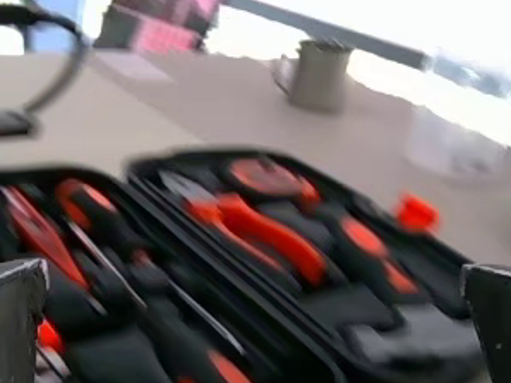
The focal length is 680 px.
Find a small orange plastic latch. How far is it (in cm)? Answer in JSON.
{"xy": [415, 215], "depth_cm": 45.5}
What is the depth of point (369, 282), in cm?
36.8
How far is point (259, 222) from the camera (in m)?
0.404
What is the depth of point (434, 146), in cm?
63.8
